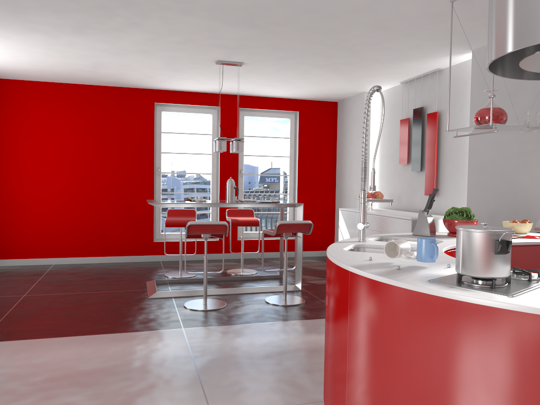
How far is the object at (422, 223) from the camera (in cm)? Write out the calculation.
Endpoints: (422, 210), (422, 236)
True size ≈ 17.8 cm
Apparent size = 236 - 210 = 26 px
Focal length ≈ 470 px
Distance = focal length · true size / apparent size = 470 · 17.8 / 26 = 321.8 cm
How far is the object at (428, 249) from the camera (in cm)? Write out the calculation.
Endpoints: (427, 237), (427, 262)
True size ≈ 11.0 cm
Apparent size = 262 - 237 = 25 px
Distance = focal length · true size / apparent size = 470 · 11.0 / 25 = 206.8 cm
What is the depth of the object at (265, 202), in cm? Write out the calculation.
Endpoints: (256, 201), (275, 202)
True size ≈ 21.6 cm
Apparent size = √((275 - 256)² + (202 - 201)²) = 19 px
Distance = focal length · true size / apparent size = 470 · 21.6 / 19 = 534.3 cm
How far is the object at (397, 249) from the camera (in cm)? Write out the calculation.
Endpoints: (384, 250), (415, 252)
True size ≈ 13.8 cm
Apparent size = √((415 - 384)² + (252 - 250)²) = 31 px
Distance = focal length · true size / apparent size = 470 · 13.8 / 31 = 209.2 cm
